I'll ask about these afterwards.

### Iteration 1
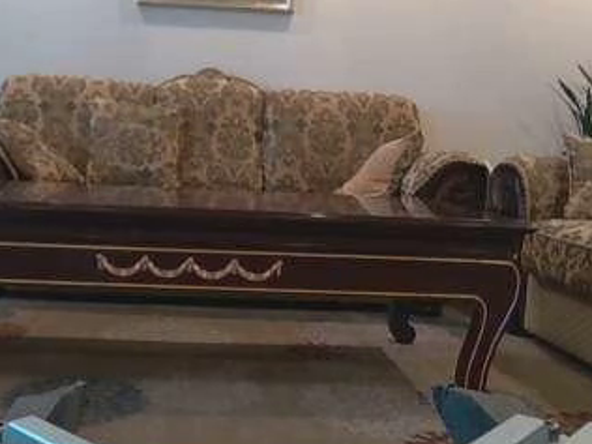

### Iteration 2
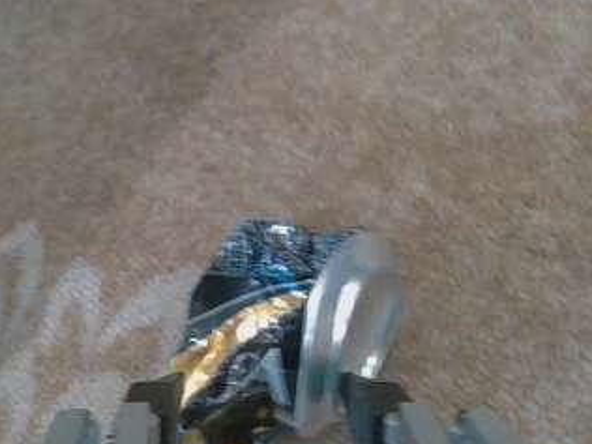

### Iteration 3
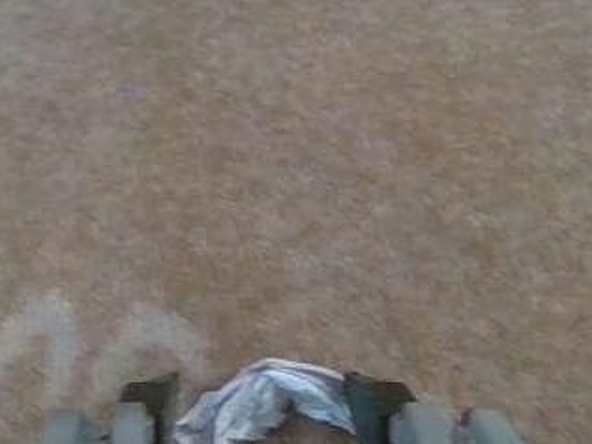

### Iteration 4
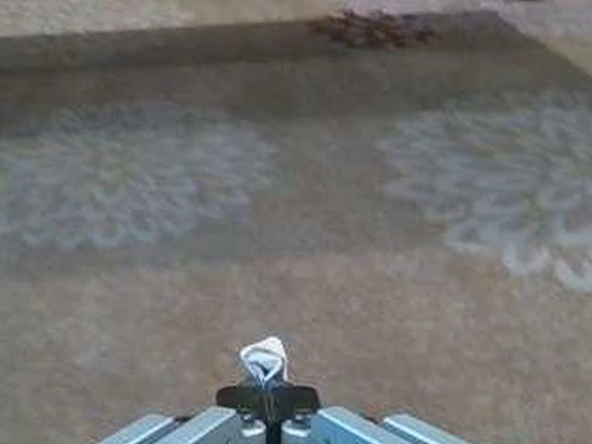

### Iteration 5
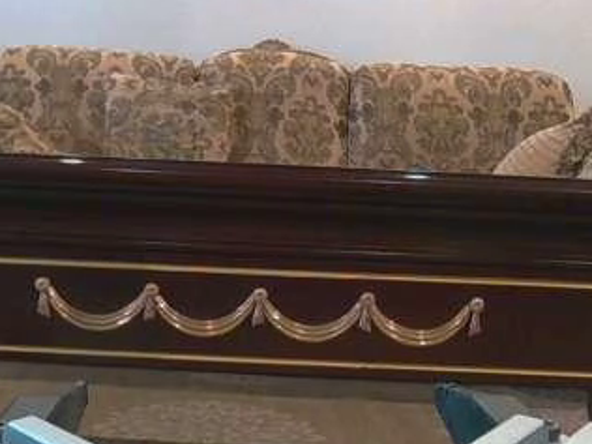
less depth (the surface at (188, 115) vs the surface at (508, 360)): surface at (508, 360)
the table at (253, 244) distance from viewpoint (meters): 0.74
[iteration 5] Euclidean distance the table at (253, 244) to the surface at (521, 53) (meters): 2.40
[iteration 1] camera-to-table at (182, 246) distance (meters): 1.79
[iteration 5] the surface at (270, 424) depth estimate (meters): 1.54
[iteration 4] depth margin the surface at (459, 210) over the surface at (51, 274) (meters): 0.11
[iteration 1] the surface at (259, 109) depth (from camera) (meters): 3.61
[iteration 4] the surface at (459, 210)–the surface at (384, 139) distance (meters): 0.16
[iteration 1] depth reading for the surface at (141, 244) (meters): 1.78
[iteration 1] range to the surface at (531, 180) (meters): 2.78
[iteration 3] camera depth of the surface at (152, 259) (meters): 0.27
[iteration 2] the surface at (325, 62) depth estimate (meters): 0.33
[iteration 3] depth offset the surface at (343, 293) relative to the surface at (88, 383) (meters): 0.04
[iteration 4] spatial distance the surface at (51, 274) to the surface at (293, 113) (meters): 0.40
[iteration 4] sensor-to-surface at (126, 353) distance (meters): 0.50
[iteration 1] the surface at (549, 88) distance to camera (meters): 4.05
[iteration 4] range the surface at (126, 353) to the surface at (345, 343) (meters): 0.15
